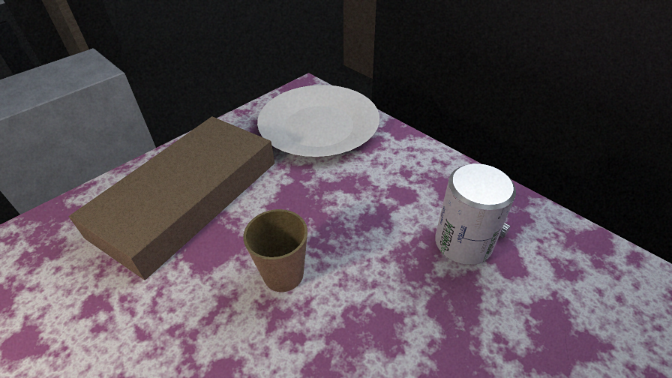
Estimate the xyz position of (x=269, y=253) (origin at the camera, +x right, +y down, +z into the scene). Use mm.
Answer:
(-82, 81, 511)

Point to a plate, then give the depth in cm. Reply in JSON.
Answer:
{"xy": [318, 121], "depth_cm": 73.5}

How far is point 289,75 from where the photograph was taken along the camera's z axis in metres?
2.678

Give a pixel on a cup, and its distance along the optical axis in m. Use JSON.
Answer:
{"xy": [277, 241], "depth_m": 0.507}

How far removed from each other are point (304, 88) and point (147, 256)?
429 millimetres

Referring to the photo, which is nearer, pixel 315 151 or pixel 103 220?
pixel 103 220

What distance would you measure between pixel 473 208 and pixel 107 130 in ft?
5.251

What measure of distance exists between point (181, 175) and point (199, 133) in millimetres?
96

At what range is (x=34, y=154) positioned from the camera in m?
1.481

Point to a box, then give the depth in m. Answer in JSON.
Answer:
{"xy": [173, 195], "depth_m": 0.549}

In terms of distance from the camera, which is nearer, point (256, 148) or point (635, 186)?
point (256, 148)

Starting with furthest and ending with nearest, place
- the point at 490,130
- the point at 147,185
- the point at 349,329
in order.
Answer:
the point at 490,130 → the point at 147,185 → the point at 349,329

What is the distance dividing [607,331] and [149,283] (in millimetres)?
533

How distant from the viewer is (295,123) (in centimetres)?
73.1

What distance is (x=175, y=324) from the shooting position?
0.469 metres

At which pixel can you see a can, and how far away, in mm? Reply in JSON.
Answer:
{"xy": [473, 213], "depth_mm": 450}

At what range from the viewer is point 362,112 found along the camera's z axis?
0.737 m

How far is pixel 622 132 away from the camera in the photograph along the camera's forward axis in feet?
2.252

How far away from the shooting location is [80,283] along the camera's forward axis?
20.05 inches

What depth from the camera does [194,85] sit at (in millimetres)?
2608

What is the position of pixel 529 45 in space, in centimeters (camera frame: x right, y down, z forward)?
(34.0, -25.2, 72.4)
